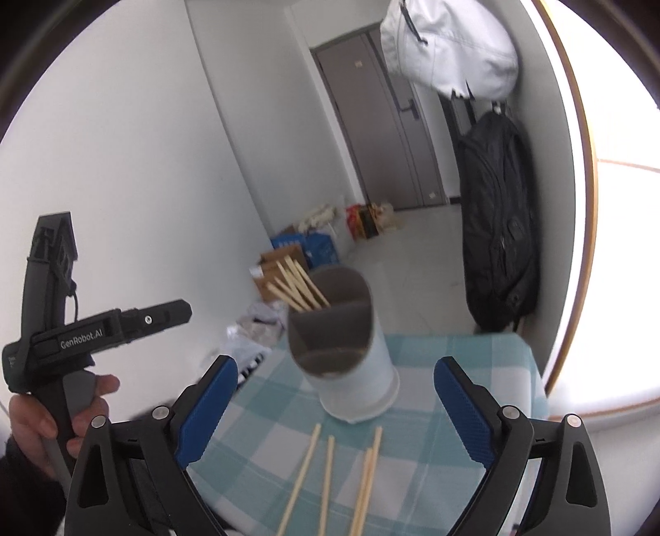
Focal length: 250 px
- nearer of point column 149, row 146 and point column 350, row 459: point column 350, row 459
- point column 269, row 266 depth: 122.7 cm
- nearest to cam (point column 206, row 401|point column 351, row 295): point column 206, row 401
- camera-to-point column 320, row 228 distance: 155.0 cm
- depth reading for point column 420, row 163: 211.1 cm
